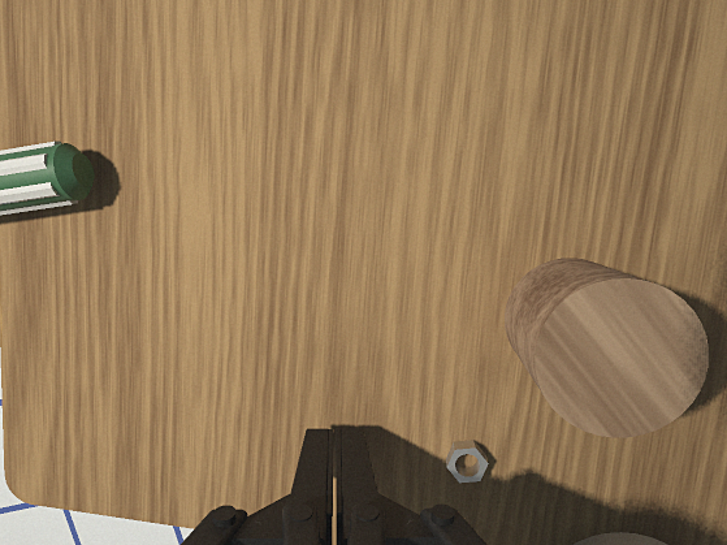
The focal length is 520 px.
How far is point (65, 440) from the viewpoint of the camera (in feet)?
0.52

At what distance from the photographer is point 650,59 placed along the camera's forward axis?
129 millimetres

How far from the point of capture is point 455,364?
144 millimetres

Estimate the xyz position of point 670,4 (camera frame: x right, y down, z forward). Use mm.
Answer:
(73, -63, 127)

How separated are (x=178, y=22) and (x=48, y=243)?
0.07 meters

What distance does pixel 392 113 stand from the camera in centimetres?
13.7

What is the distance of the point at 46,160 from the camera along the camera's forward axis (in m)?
0.13

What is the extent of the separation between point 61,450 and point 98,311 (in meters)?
0.05

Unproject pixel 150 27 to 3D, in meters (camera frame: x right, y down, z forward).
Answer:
(-0.057, -0.065, 0.140)

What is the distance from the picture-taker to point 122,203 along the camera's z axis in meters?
0.15

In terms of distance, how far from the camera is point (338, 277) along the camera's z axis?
144 mm

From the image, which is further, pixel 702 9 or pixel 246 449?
pixel 246 449

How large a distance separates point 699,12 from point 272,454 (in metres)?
0.16

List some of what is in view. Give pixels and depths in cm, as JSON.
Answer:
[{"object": "nut", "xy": [466, 471], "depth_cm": 14.5}, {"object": "cylinder", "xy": [606, 346], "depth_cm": 10.3}]

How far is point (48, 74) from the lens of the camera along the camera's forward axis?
0.14m

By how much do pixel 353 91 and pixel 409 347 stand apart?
70 mm

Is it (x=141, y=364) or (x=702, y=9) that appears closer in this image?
(x=702, y=9)

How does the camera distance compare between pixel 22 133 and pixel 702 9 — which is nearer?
pixel 702 9
